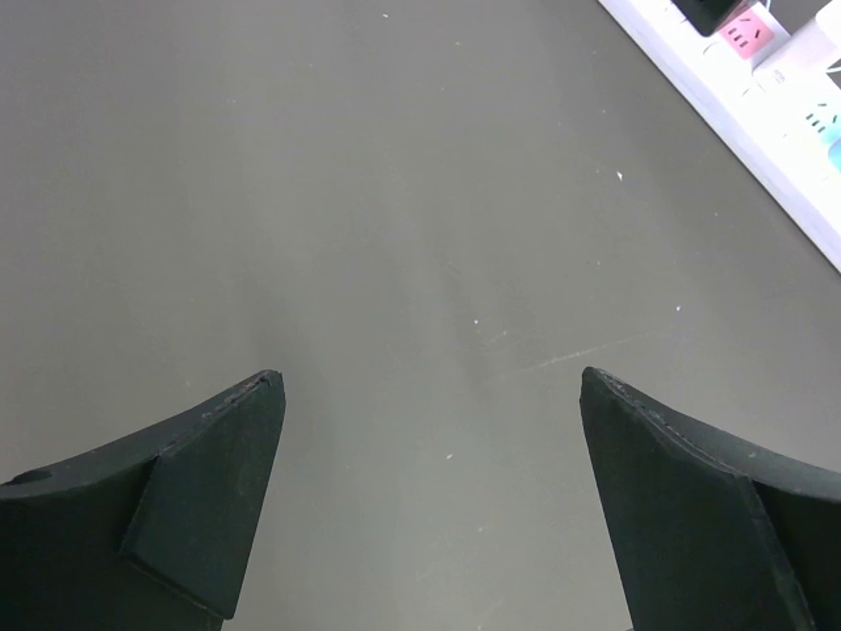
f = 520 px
Prompt: In gripper-forward terms, how far away is the white power strip from the tips?
Response: 25.7 cm

Prompt: Estimate how far the white power strip sits to the left or right of the gripper tips.
Response: 25.1 cm to the right

